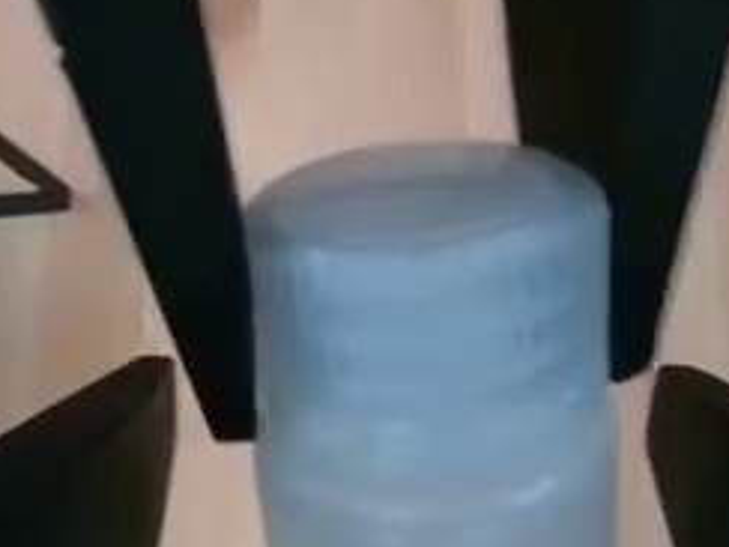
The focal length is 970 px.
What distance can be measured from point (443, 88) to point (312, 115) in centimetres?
5.9

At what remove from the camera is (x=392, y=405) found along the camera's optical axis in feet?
0.245

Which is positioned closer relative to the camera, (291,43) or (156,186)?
(156,186)

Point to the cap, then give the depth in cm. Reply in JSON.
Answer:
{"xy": [428, 246], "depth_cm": 7.2}

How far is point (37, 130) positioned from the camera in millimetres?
450

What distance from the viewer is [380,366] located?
0.074 m

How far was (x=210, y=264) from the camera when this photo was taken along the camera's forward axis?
3.07 inches

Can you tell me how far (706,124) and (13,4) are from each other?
1.505 ft

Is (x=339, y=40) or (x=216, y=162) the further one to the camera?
(x=339, y=40)

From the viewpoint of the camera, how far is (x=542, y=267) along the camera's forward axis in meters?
0.074

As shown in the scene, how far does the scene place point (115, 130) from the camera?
7.2 cm

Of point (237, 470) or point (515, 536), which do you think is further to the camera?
point (237, 470)

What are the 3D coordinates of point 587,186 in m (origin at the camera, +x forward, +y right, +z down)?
(0.084, 0.019, -0.008)

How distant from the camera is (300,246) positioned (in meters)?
0.075

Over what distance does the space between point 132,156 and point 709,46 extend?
0.048 metres

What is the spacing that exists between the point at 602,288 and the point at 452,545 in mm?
24

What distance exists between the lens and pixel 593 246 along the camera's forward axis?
0.080m

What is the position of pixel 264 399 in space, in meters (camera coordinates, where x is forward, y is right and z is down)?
(0.082, -0.009, 0.011)
